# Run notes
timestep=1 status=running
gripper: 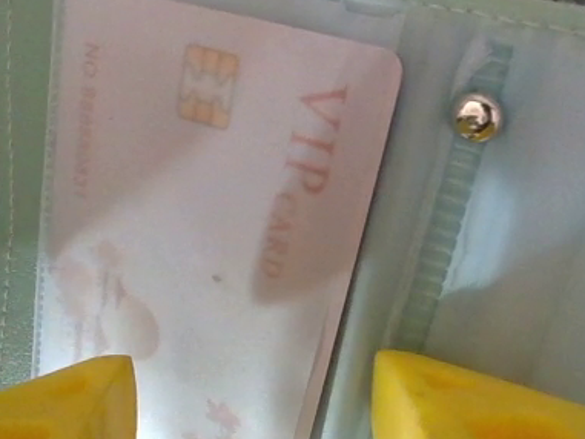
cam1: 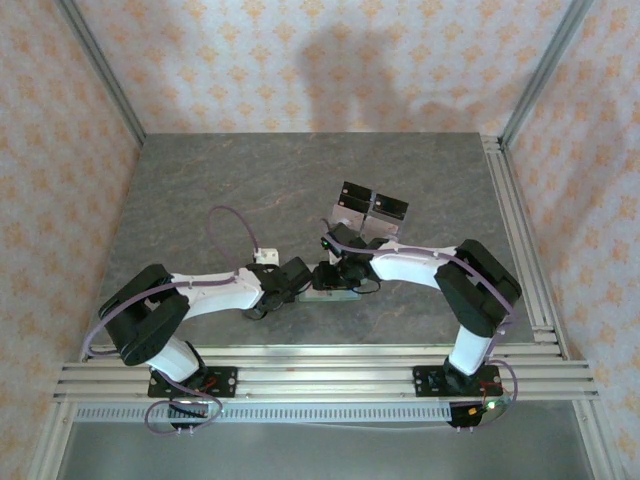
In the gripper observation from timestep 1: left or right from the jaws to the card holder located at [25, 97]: Left
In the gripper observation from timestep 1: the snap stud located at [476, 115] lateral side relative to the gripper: Right
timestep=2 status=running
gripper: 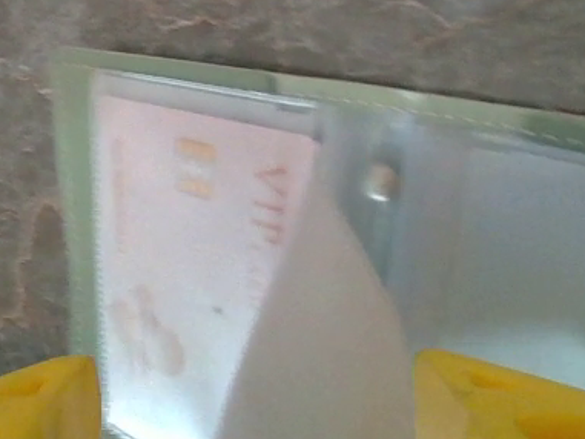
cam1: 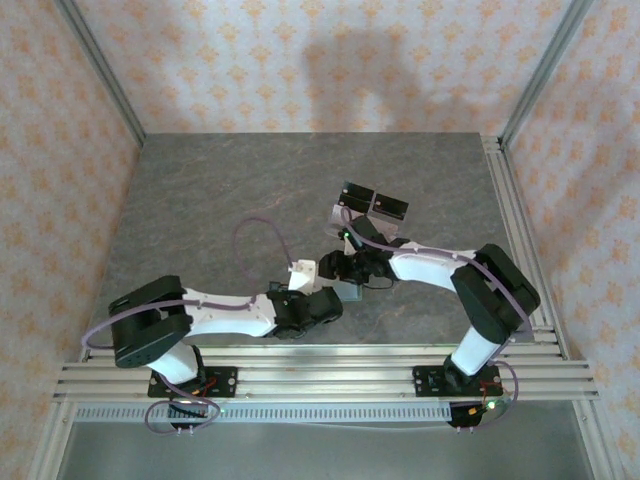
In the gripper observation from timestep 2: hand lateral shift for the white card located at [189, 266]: Left 1.3 cm
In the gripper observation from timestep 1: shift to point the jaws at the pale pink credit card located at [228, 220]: Left 0.4 cm, then up 1.9 cm
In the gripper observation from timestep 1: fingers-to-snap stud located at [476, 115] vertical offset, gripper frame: Up 4.2 cm
